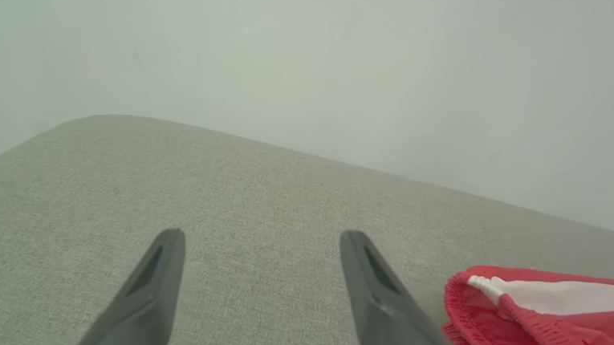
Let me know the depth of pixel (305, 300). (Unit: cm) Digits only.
24.0

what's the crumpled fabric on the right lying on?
it's lying on a broad, flat, finely textured surface.

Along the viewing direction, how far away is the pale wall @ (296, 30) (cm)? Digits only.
60.0

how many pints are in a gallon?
8 pints

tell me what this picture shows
two gripper fingers reach over a mostly empty greyish surface in front of a plain pale wall, with some crumpled fabric at the lower right.

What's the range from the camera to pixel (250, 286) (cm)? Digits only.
24.2

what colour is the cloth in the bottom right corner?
red with some white

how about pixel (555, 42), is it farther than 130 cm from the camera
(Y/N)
N.

